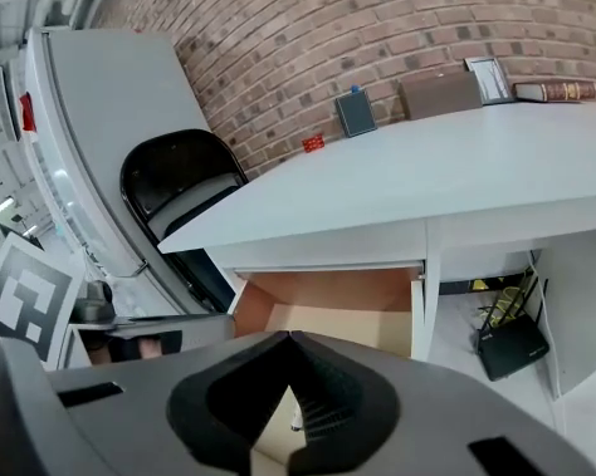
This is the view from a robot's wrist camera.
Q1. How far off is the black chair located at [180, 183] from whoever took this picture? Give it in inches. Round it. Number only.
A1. 20

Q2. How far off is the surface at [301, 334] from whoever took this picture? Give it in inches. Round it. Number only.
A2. 4

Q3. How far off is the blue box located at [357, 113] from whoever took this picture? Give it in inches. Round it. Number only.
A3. 18

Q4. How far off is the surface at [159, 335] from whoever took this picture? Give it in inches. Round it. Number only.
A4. 4

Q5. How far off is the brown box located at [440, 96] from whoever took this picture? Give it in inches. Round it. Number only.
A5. 13

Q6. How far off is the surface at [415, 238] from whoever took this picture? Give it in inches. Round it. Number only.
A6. 6

